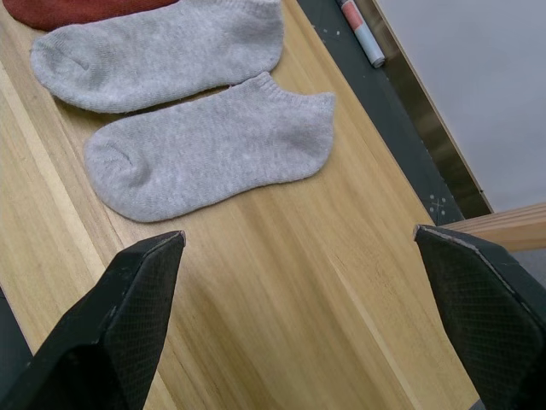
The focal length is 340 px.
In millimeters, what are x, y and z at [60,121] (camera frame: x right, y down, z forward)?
(-128, -48, 197)

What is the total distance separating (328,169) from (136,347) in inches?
7.32

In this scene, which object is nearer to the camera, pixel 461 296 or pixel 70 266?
pixel 461 296

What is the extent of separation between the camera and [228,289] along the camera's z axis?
7.63 inches

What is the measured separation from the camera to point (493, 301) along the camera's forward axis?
0.222 ft

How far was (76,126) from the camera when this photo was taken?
198mm

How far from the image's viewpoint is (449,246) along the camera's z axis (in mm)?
83

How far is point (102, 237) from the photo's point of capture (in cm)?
18.4

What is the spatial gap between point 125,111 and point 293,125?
0.106 meters

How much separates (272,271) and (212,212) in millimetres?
52

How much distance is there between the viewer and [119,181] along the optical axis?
19.0 centimetres

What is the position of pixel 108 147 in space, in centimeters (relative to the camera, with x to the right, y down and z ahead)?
(-9.7, -3.2, 19.3)

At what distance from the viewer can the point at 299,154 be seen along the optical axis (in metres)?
0.227

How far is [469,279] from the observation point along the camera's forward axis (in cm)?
7.5

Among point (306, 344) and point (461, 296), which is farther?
point (306, 344)

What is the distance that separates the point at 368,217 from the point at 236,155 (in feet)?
0.330

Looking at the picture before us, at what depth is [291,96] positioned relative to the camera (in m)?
0.235

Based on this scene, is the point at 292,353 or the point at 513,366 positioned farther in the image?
the point at 292,353

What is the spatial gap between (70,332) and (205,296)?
5.27 inches

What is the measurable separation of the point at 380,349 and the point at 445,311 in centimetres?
14.4

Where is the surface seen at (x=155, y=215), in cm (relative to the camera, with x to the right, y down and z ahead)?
(-6.8, 0.8, 19.0)
